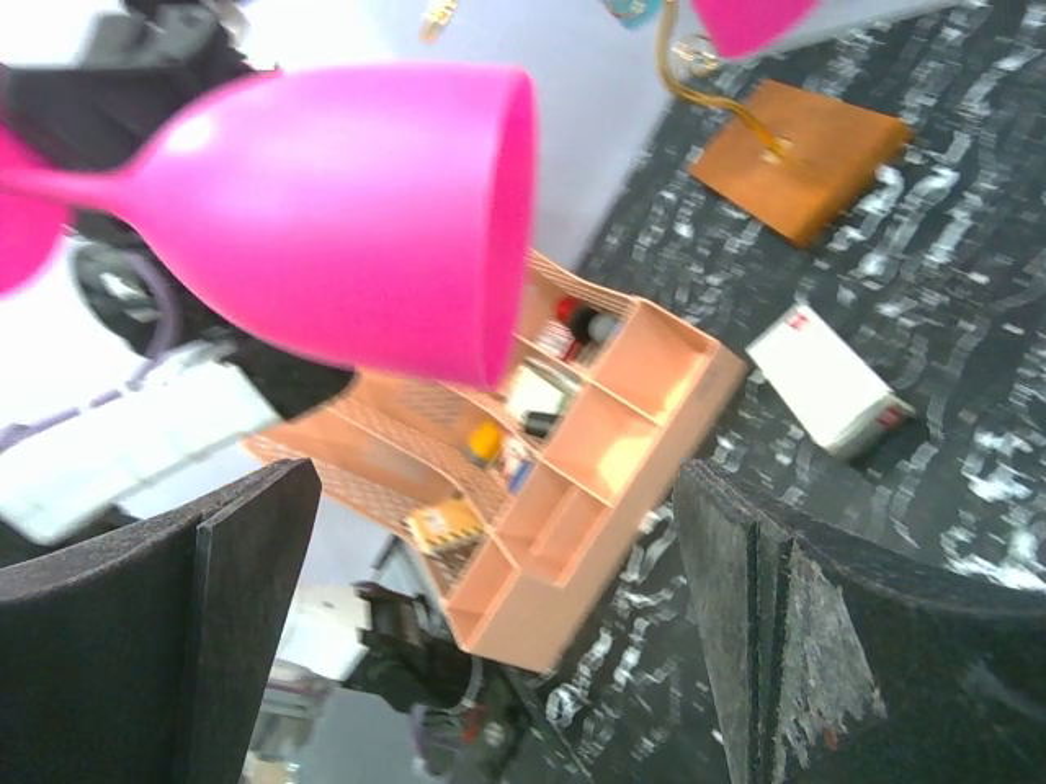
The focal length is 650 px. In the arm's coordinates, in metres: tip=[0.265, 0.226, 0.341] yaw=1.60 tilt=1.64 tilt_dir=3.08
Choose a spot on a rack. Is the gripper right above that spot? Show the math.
Rack: at (517, 588)
Where the gripper would land: (1023, 748)
Gap right in the image ≈ -0.263 m
Gap up in the image ≈ 0.169 m
Image right, in the arm's axes = (cos(yaw), sin(yaw)) = (cos(1.60), sin(1.60)) = (-0.029, 1.000)
Image up, in the arm's axes = (-sin(yaw), cos(yaw)) = (-1.000, -0.029)
Move = gap right · image right + gap up · image up = -0.263 · (-0.029, 1.000) + 0.169 · (-1.000, -0.029) = (-0.161, -0.268) m
New position = tip + move = (0.265, 0.226) + (-0.161, -0.268) = (0.104, -0.042) m
Distance to move = √((-0.161)² + (-0.268)²) = 0.313 m
Lined up (within 0.02 m)? 0.313 ≥ 0.02, so no
